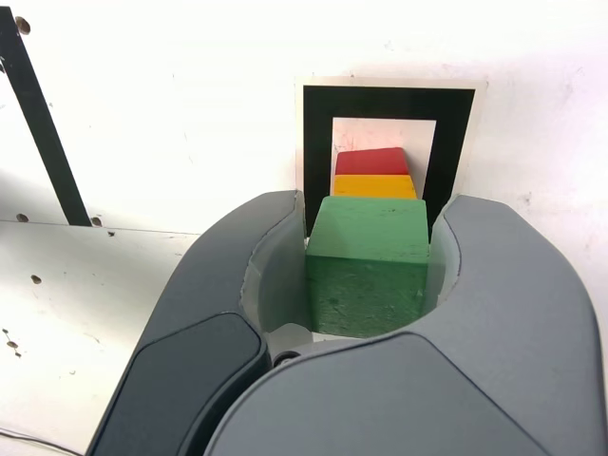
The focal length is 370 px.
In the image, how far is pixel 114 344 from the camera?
368 millimetres

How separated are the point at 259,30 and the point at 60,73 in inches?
5.16

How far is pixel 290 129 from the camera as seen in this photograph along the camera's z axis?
23.1 centimetres

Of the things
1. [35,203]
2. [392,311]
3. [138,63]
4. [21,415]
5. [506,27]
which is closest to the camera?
[392,311]

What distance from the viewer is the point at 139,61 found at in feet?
0.721

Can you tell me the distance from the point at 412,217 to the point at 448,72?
116mm

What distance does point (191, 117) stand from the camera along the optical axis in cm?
23.4

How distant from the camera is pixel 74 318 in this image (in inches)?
13.98

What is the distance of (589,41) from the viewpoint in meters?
0.188

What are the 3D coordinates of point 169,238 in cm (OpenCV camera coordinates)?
(-10.3, 0.8, 28.9)

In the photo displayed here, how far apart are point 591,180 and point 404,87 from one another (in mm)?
130

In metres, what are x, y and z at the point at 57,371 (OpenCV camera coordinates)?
(-0.271, 0.159, 0.408)

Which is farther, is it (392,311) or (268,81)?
(268,81)

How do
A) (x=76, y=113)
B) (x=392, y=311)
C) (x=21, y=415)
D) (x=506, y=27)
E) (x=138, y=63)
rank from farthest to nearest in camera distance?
1. (x=21, y=415)
2. (x=76, y=113)
3. (x=138, y=63)
4. (x=506, y=27)
5. (x=392, y=311)

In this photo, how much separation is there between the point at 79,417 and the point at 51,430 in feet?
0.218

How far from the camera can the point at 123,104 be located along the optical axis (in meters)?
0.235

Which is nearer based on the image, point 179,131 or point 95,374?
point 179,131

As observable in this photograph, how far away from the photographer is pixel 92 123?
24.5 cm

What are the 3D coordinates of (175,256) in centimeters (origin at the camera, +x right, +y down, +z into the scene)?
(-10.1, 2.3, 29.8)

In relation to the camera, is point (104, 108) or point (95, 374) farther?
point (95, 374)

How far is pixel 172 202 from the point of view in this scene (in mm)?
270

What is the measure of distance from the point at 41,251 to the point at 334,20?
296 mm
